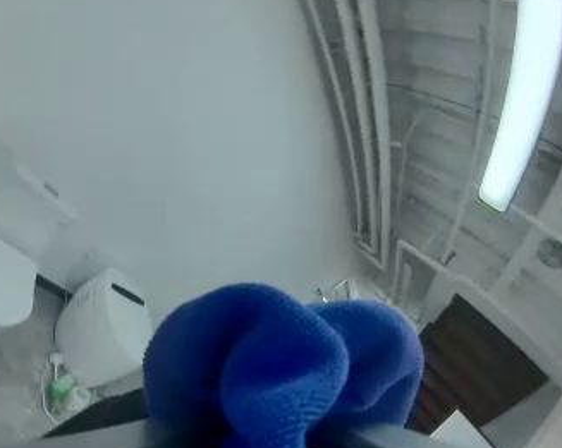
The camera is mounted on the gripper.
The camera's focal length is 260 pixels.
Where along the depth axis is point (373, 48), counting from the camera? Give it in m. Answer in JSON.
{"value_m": 1.40}
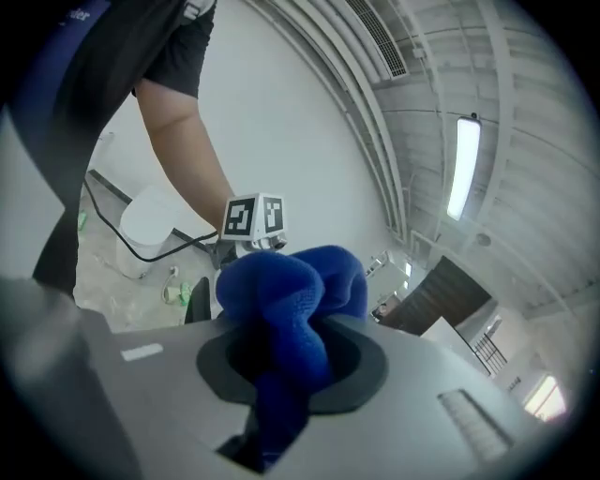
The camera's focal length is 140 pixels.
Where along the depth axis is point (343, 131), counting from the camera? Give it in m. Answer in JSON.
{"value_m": 1.54}
